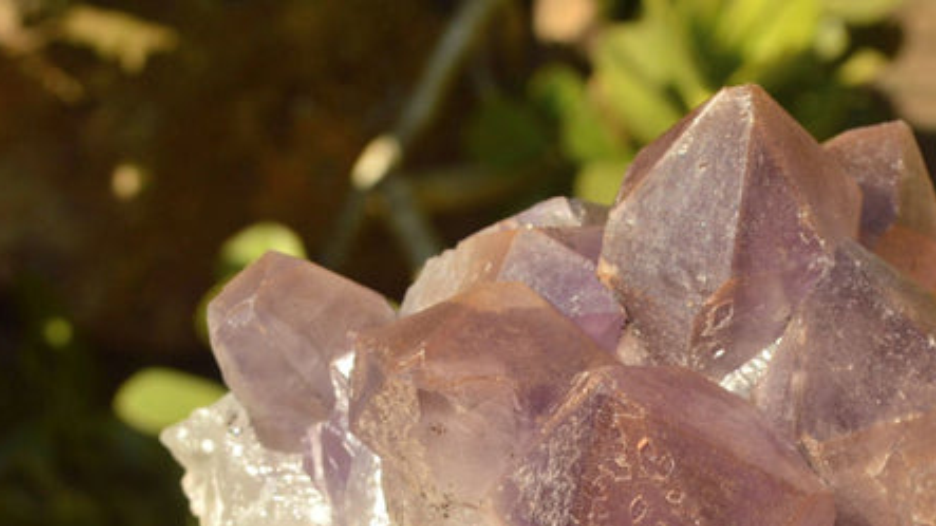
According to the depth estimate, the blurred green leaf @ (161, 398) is 48.5 cm from the camera.
